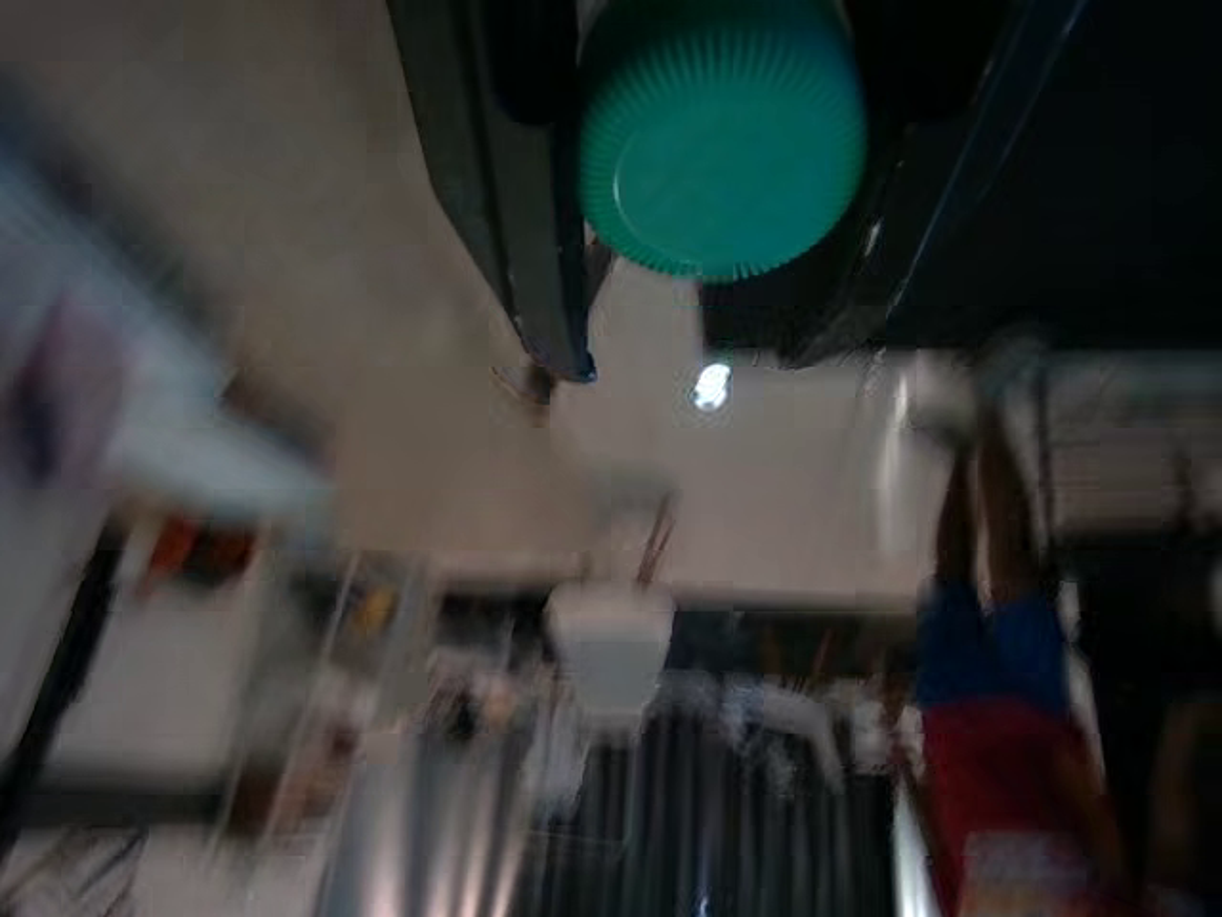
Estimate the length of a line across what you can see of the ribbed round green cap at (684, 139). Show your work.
Real span ~ 2.6 cm
Edge pixels: (581, 139), (865, 139)
Span in the image = 865 - 581 = 284 px
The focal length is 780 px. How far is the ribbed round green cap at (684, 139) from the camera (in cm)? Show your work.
Depth = focal length * real span / span in the image = 780 * 2.6 / 284 = 7.1 cm
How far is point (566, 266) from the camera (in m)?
0.073
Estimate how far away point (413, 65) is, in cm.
5.8
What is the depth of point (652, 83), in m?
0.064
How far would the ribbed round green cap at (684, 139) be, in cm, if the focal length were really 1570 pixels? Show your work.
Depth = focal length * real span / span in the image = 1570 * 2.6 / 284 = 14.4 cm
